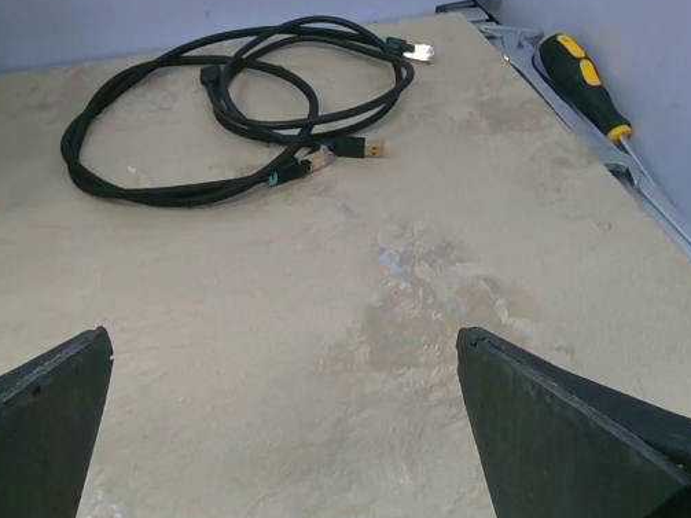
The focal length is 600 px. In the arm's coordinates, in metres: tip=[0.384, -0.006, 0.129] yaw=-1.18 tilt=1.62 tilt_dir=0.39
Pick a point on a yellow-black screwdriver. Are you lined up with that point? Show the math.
Yellow-black screwdriver: pixel (584, 84)
Spot straight below the gripper: (302, 515)
Gap right in the picture ≈ 0.213 m
Gap up in the picture ≈ 0.298 m
Picture right, in the arm's axes = (cos(yaw), sin(yaw)) = (cos(-1.18), sin(-1.18)) = (0.381, -0.925)
Picture up, in the arm's axes = (-sin(yaw), cos(yaw)) = (0.925, 0.381)
Move = gap right * picture right + gap up * picture up = 0.213 * (0.381, -0.925) + 0.298 * (0.925, 0.381) = (0.357, -0.083) m
New position = tip + move = (0.384, -0.006) + (0.357, -0.083) = (0.741, -0.089) m
Distance to move = sqrt(0.357^2 + (-0.083)^2) = 0.367 m
Lined up (within 0.02 m)? 0.367 >= 0.02, so no
